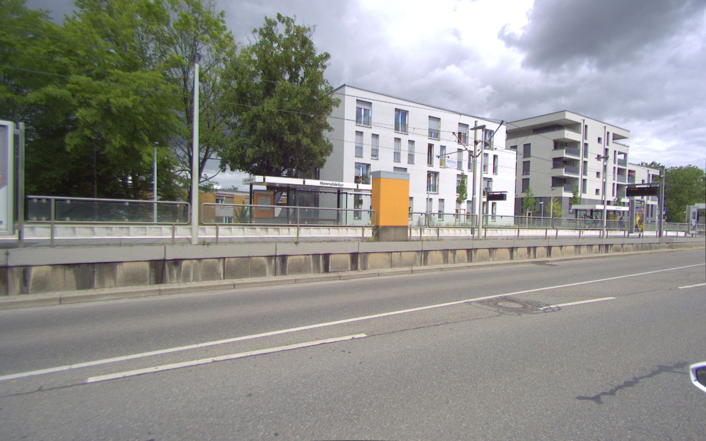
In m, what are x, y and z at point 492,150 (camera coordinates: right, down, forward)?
(18.16, -9.21, 47.93)

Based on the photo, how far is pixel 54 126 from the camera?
24805mm

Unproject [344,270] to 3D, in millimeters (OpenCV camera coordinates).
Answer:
(-294, 1228, 9700)

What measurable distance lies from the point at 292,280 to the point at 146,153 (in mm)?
19388

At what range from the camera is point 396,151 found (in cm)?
3927

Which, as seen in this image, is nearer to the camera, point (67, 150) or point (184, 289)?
point (184, 289)

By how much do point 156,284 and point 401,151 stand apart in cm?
3429

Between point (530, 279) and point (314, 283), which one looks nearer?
point (314, 283)

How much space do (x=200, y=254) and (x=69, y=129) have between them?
85.8ft

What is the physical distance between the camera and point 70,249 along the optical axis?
6.64 meters

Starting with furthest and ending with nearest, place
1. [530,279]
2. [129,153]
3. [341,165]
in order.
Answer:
[341,165] → [129,153] → [530,279]

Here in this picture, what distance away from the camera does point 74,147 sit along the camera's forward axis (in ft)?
73.4

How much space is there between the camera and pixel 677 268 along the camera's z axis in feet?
40.3

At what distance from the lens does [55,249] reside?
6537 mm

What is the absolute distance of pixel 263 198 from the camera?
832 inches

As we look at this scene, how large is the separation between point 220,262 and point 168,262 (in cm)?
107

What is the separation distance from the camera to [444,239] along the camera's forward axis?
39.5 feet

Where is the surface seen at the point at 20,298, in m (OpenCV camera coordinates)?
(-5.69, 1.23, 6.15)

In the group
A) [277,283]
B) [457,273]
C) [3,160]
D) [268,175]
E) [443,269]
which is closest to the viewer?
[3,160]

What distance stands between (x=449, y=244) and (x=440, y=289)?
177 inches

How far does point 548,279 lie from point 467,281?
2537 mm

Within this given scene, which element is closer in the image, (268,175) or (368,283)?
(368,283)

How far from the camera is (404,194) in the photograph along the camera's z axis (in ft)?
36.3
